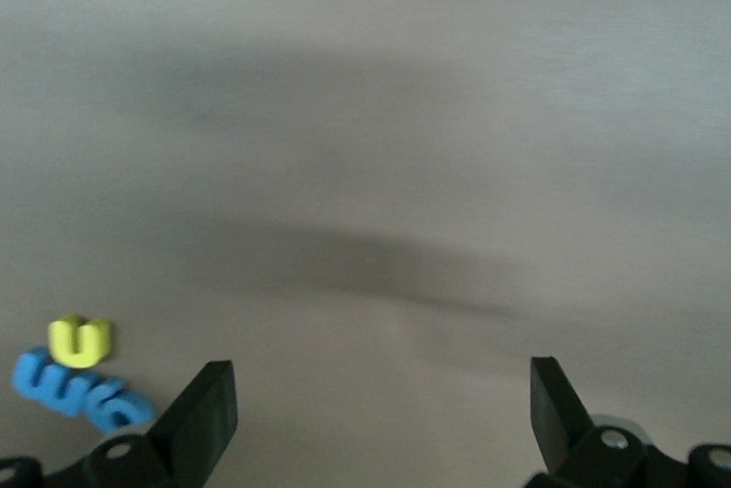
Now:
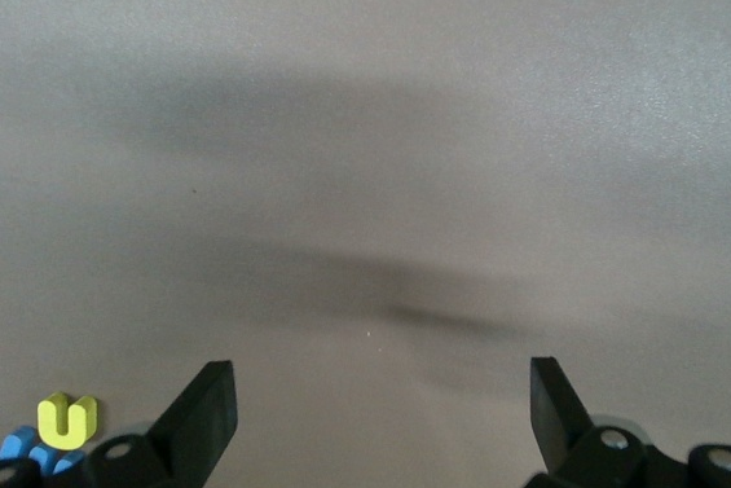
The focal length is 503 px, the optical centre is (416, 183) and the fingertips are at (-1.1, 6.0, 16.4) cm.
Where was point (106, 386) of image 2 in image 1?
[118, 311]
